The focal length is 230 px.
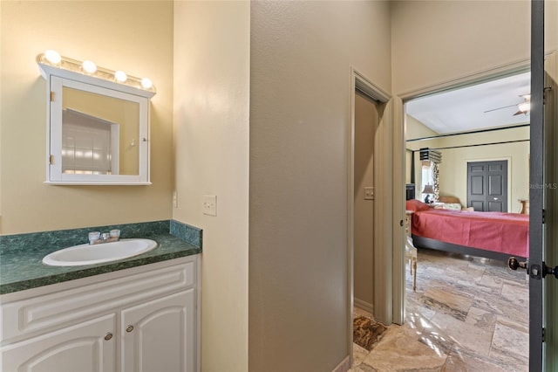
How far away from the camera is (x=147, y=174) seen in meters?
1.68

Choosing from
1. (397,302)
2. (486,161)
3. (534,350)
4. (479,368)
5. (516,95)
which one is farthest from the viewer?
(486,161)

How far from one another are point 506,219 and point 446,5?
3536mm

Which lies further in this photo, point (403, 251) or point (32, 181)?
point (403, 251)

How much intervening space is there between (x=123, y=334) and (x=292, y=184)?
113 centimetres

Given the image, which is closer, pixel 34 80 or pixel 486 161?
pixel 34 80

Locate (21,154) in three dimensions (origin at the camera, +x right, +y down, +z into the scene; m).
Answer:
(-1.45, -0.18, 1.29)

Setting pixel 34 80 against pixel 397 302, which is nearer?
pixel 34 80

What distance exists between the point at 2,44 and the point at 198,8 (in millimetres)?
1082

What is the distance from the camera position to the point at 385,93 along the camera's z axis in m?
1.97

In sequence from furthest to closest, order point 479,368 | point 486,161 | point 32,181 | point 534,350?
point 486,161, point 479,368, point 32,181, point 534,350

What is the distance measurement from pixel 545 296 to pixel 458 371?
38.5 inches

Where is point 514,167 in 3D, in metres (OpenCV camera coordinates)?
(6.16, -0.49, 5.98)

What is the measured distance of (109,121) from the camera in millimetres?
1560

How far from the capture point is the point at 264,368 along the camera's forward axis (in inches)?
43.1

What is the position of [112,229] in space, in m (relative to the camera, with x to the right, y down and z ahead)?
(-1.15, 0.30, 1.58)

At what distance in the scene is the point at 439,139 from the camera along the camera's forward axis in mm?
7051

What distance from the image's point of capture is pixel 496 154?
20.5ft

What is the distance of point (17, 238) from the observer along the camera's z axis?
128 cm

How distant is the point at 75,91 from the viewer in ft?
4.65

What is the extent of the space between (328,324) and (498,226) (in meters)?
3.61

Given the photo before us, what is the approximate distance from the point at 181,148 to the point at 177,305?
3.41 ft

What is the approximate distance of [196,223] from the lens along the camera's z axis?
1.46 metres
